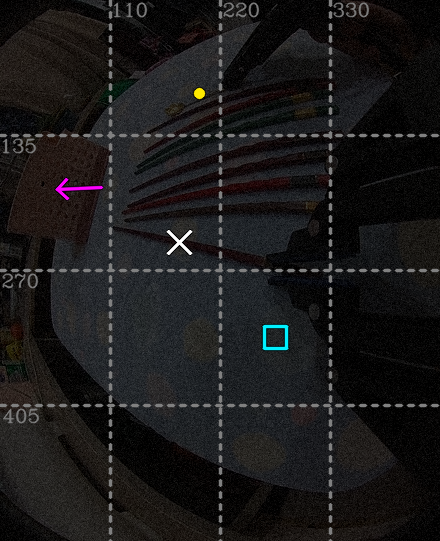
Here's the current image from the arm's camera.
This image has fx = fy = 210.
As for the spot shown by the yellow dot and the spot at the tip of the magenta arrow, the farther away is the spot at the tip of the magenta arrow.
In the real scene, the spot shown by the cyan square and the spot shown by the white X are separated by 11 cm, point to point.
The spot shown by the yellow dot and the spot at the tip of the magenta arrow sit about 25 cm from each other.
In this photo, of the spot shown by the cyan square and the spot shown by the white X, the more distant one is the spot shown by the white X.
